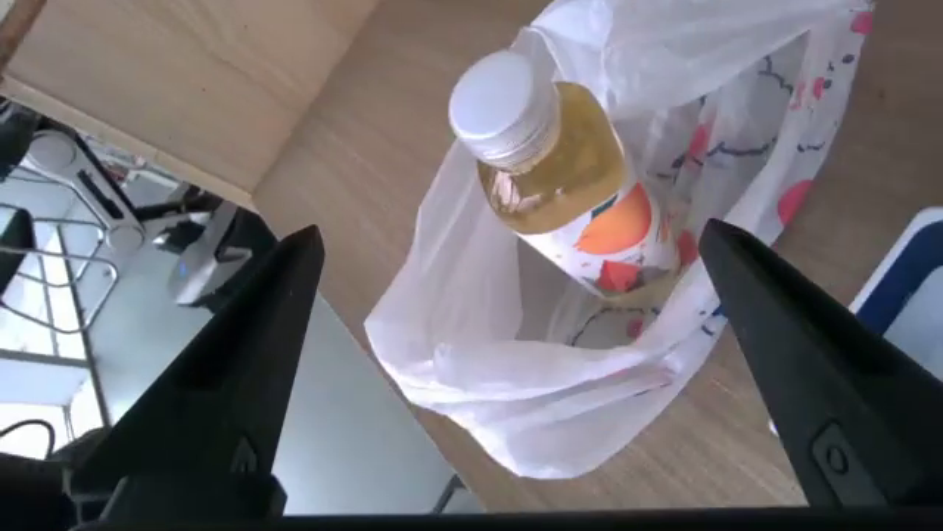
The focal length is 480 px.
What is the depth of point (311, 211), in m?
0.521
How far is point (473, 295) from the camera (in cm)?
33.6
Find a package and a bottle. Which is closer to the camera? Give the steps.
Package: pixel (551, 369), depth ≈ 25.2 cm
Bottle: pixel (565, 189), depth ≈ 19.8 cm
Comparison: 19.8 < 25.2
Closer to the camera: bottle
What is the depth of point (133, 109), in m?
0.502
